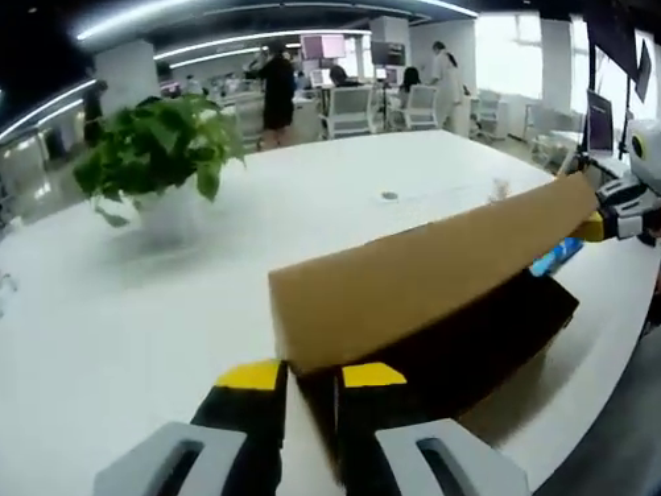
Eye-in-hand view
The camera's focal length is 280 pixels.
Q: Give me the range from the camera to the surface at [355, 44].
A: The surface at [355, 44] appears at a camera distance of 4821 millimeters.
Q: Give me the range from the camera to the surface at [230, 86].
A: The surface at [230, 86] appears at a camera distance of 4659 millimeters.
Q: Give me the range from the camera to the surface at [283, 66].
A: The surface at [283, 66] appears at a camera distance of 2293 millimeters.
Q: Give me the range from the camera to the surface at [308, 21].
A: The surface at [308, 21] appears at a camera distance of 4608 millimeters.
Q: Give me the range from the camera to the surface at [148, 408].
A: The surface at [148, 408] appears at a camera distance of 229 millimeters.
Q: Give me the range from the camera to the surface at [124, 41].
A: The surface at [124, 41] appears at a camera distance of 2984 millimeters.
